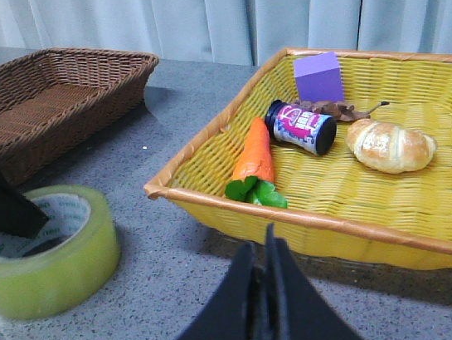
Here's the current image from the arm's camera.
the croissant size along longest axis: 90 mm
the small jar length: 88 mm
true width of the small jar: 42 mm
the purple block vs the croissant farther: The purple block
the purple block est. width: 58 mm
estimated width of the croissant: 51 mm
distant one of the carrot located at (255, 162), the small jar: The small jar
